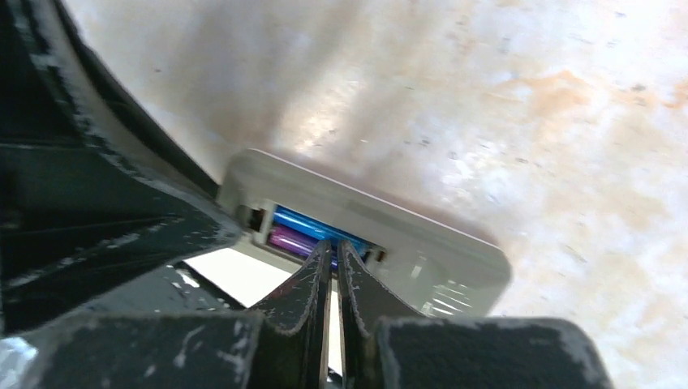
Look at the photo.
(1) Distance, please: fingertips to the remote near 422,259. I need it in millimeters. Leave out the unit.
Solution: 37
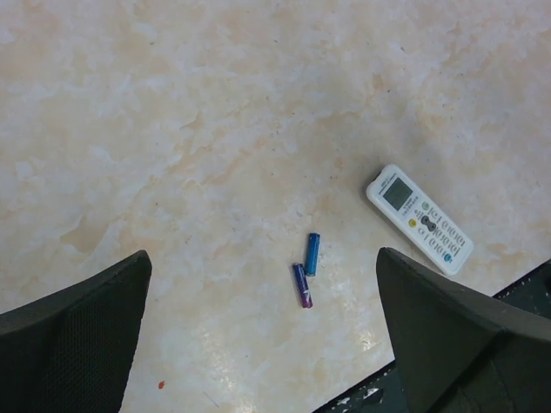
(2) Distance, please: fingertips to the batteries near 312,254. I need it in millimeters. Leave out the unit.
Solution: 231
